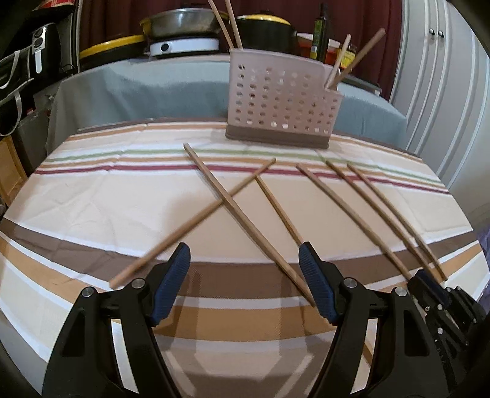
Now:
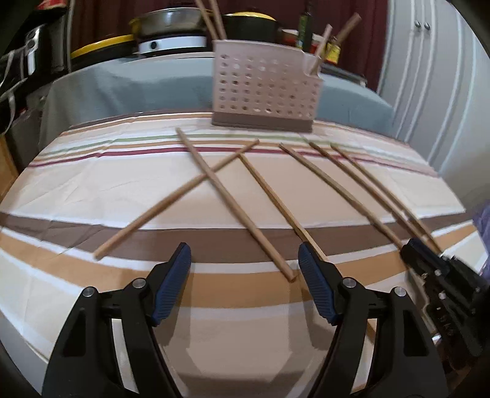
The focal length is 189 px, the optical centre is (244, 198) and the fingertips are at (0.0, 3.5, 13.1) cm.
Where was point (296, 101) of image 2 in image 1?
[314, 117]
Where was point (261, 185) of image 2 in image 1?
[277, 212]
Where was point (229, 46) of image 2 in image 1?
[247, 57]
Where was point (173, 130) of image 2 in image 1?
[186, 144]
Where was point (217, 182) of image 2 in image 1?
[237, 208]
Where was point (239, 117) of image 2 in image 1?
[255, 132]
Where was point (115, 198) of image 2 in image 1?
[128, 221]
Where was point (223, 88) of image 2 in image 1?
[240, 101]
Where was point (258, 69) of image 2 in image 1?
[276, 82]
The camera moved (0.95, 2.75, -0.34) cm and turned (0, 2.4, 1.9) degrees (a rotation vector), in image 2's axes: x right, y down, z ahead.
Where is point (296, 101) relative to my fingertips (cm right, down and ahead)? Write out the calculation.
In image 1: (314, 117)
Lens distortion: too large to triangulate
Depth by eye: about 27.3 cm
Right of the camera: about 8.5 cm
Down from the camera: about -15.9 cm
From the fingertips = (right, down, depth) - fingertips = (8.5, -15.9, 27.3) - (0.0, 3.5, 13.1) = (8.5, -19.4, 14.2) cm
Between the fingers? no
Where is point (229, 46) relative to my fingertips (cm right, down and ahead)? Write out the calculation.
In image 1: (247, 57)
Lens distortion: too large to triangulate
Depth by eye: about 20.6 cm
Right of the camera: about -2.2 cm
Down from the camera: about -21.9 cm
From the fingertips = (right, down, depth) - fingertips = (-2.2, -21.9, 20.6) - (0.0, 3.5, 13.1) = (-2.2, -25.4, 7.5) cm
Between the fingers? no
